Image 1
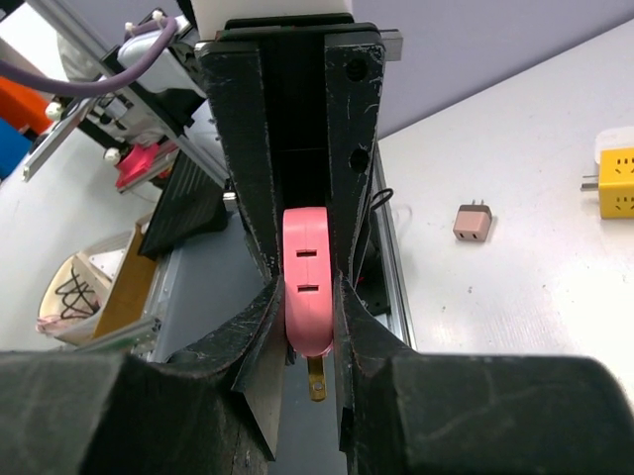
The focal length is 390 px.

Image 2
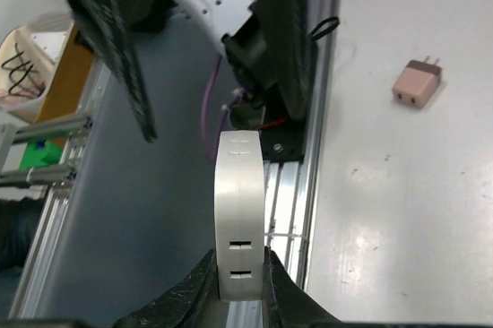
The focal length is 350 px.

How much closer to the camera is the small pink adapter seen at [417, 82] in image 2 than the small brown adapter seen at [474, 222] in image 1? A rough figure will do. 106 mm
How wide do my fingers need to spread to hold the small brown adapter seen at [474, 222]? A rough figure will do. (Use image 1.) 48 mm
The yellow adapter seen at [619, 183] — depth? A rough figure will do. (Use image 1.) 415 mm
